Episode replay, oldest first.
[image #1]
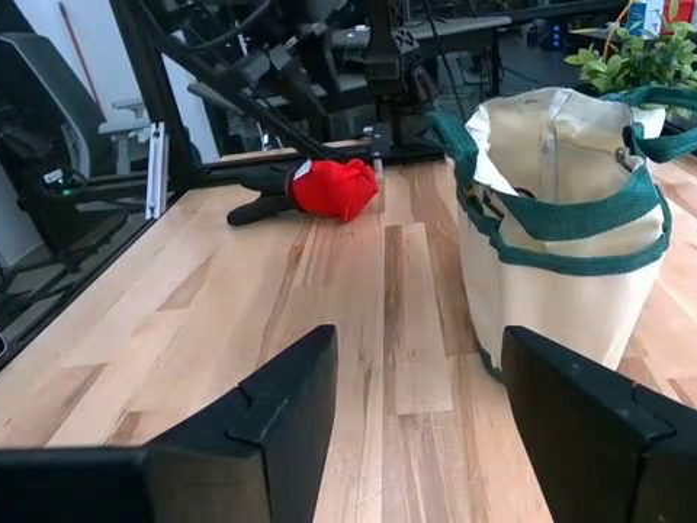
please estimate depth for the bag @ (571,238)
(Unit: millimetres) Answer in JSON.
{"answer_mm": 216}
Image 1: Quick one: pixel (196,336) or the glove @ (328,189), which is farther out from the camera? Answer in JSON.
{"answer": "glove @ (328,189)"}
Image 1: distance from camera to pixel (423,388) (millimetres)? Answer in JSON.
{"answer_mm": 307}
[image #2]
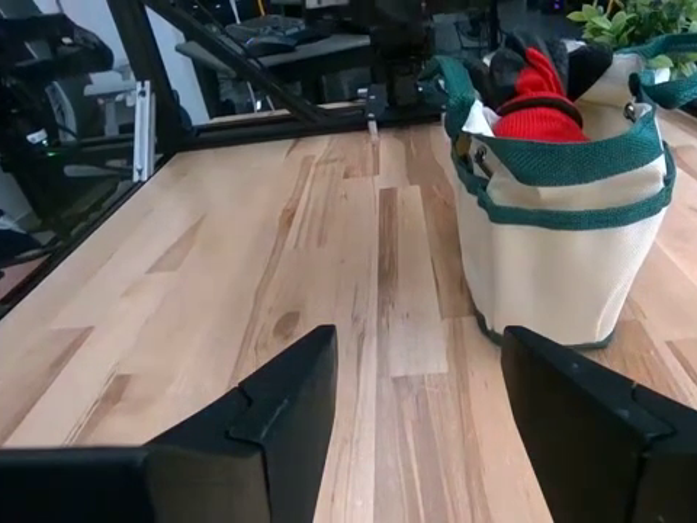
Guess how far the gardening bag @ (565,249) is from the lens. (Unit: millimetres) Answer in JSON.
{"answer_mm": 227}
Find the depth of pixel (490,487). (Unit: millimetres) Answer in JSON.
{"answer_mm": 216}
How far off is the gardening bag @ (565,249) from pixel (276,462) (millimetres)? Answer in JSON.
{"answer_mm": 203}
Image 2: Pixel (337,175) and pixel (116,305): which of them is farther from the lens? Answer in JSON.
{"answer": "pixel (337,175)"}
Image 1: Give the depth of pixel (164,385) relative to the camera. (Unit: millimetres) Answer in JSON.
{"answer_mm": 355}
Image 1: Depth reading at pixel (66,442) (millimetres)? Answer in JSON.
{"answer_mm": 321}
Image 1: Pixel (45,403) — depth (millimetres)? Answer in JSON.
{"answer_mm": 360}
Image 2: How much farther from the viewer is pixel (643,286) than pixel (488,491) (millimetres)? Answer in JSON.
{"answer_mm": 104}
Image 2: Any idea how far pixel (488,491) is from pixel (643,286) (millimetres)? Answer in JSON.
{"answer_mm": 199}
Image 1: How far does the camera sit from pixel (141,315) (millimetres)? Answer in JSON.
{"answer_mm": 453}
